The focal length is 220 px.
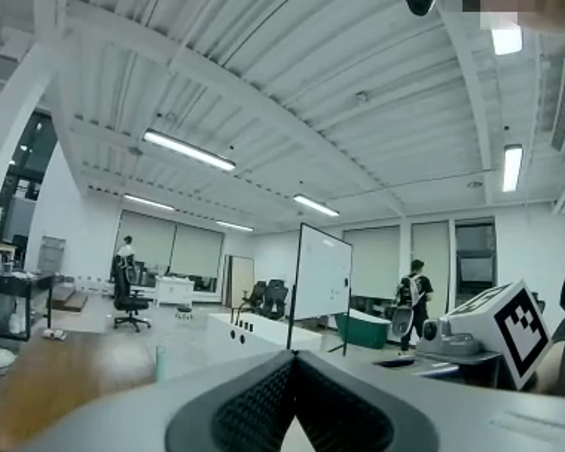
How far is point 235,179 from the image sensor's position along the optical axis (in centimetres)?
398.4

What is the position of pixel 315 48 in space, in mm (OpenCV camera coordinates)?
(247, -1403, 1514)

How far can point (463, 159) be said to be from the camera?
97.12 inches

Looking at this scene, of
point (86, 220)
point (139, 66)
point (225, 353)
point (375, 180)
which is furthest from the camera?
point (86, 220)

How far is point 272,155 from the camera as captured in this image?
3213 mm

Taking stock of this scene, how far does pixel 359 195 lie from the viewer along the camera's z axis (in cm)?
394.8

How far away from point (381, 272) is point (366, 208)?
1.43m

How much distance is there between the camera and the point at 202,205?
16.499 ft

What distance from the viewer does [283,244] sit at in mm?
5342

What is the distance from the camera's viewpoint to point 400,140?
243.5cm

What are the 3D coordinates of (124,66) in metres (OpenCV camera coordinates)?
(-1.511, -1.551, 1.665)

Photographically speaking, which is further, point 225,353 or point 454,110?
point 225,353

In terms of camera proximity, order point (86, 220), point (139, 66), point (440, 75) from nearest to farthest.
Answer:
point (440, 75), point (139, 66), point (86, 220)

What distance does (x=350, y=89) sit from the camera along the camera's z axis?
1.88 meters

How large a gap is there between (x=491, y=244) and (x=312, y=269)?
3.79 m

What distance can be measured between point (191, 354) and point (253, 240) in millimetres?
3455

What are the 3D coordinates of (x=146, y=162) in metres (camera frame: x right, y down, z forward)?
(-2.431, -1.159, 3.654)

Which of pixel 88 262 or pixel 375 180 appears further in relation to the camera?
pixel 88 262

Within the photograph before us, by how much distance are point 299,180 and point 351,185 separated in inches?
36.06

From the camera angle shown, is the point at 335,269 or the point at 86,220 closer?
the point at 335,269

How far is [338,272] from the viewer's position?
253.1cm

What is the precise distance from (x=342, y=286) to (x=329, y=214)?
2.34 m

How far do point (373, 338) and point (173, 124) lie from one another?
15.312ft
